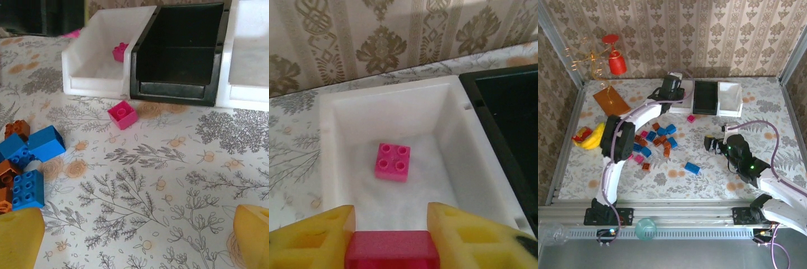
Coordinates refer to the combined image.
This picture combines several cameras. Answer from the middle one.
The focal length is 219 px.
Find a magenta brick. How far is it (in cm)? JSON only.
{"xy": [392, 250], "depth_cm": 7.4}
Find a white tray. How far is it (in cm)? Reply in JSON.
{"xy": [333, 147], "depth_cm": 15.9}
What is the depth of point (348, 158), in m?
0.224
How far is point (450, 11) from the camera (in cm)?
26.7
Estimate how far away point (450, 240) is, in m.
0.063
